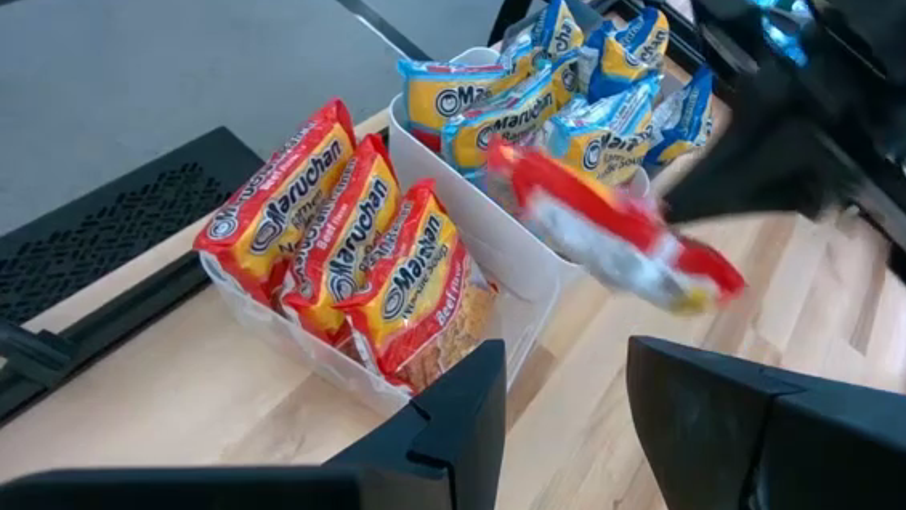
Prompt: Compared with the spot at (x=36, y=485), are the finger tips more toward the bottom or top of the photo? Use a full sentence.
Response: The finger tips are nearer the top of the photo than the spot at (x=36, y=485).

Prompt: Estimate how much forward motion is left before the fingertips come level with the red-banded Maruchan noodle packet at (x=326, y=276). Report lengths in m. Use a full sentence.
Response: Along the gripper's pointing direction, the red-banded Maruchan noodle packet at (x=326, y=276) lies ahead of the fingertips by 0.179 metres.

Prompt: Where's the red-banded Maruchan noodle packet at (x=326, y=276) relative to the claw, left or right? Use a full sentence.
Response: Horizontally, the red-banded Maruchan noodle packet at (x=326, y=276) is offset from the gripper to the left.

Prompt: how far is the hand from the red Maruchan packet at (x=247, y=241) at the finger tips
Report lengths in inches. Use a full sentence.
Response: The red Maruchan packet at (x=247, y=241) is located 9.1 inches from the end effector's fingertips.

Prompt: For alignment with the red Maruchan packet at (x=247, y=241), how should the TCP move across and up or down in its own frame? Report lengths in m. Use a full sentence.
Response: The alignment correction needed for the red Maruchan packet at (x=247, y=241) in the gripper's frame is 0.156 metres left and 0.023 metres down.

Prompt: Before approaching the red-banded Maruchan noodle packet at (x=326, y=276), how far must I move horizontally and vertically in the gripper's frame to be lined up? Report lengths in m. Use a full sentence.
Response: The sideways and vertical offset from the gripper's axis to the red-banded Maruchan noodle packet at (x=326, y=276) is 0.120 metres left and 0.047 metres down.

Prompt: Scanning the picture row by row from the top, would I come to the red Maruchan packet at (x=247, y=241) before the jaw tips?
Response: Yes.

